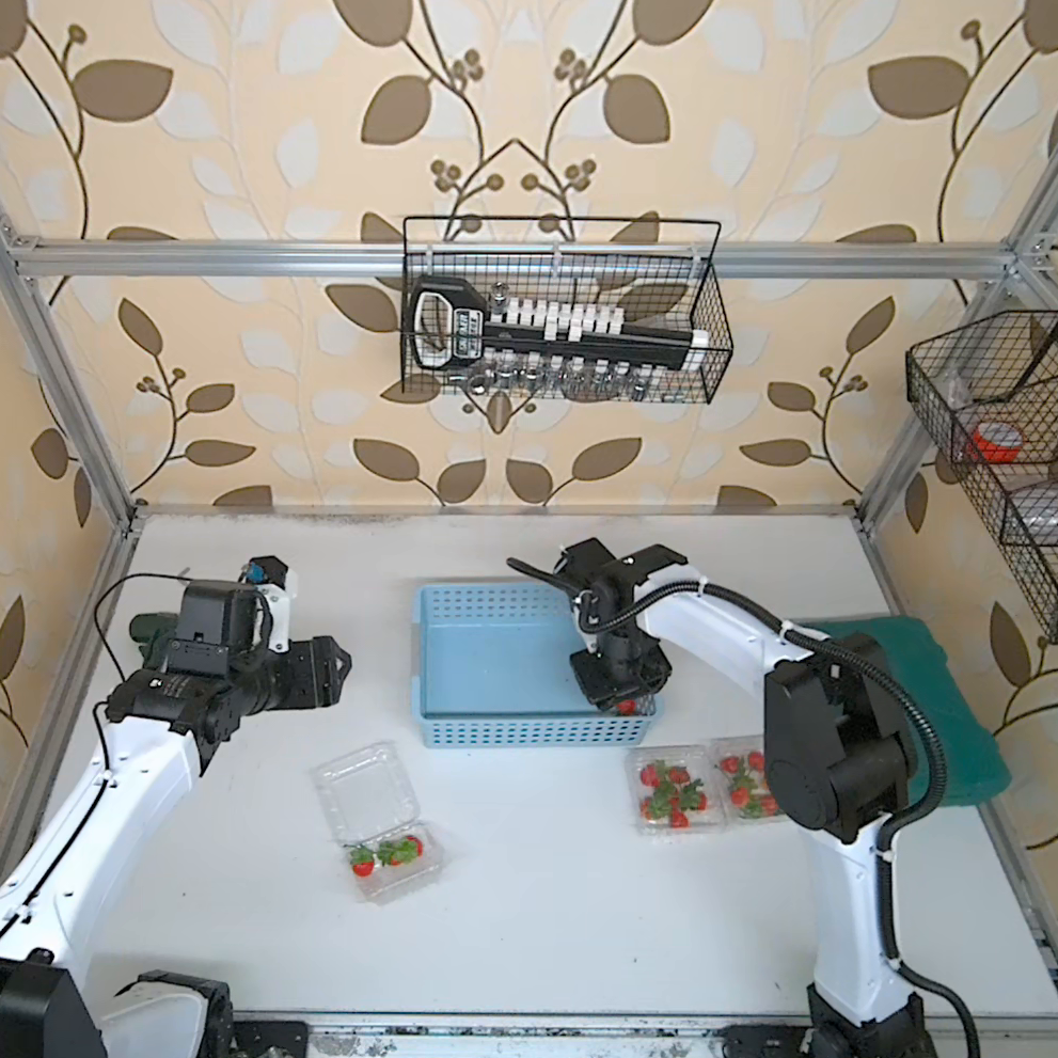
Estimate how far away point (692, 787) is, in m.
0.927
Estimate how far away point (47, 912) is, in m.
0.437
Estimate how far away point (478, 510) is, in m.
1.278
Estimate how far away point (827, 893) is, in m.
0.617
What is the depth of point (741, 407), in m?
1.126
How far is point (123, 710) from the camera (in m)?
0.565
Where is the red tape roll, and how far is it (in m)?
(993, 442), 0.829 m
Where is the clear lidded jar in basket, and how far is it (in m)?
(1030, 515), 0.736 m
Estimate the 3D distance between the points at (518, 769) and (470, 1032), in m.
0.288
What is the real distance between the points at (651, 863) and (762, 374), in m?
0.661
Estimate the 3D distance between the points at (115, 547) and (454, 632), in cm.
58.7
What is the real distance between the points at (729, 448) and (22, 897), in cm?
107.1
